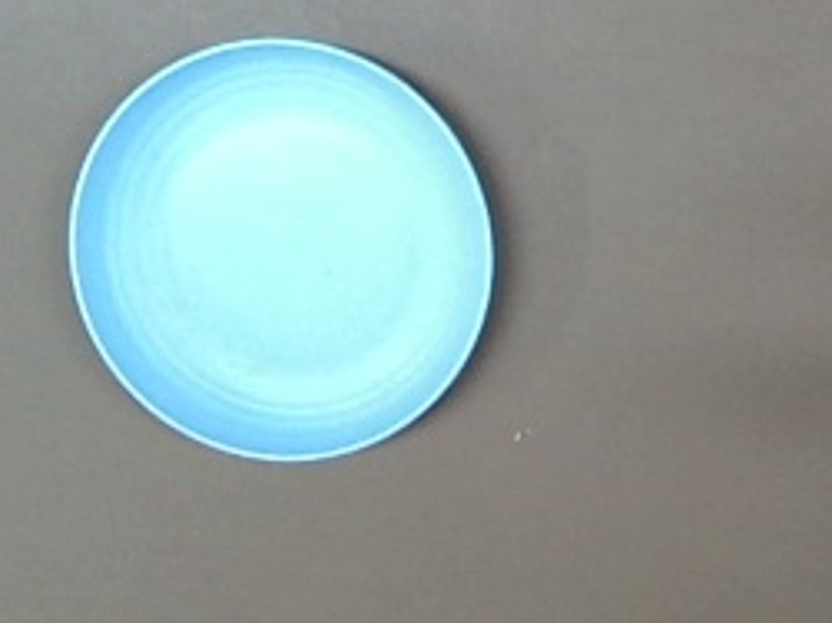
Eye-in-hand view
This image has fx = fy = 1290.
**Question:** Before I do anything, I need to know how wide the blue plate seen at <283, 253> is.
**Answer:** roughly 19.9 centimetres

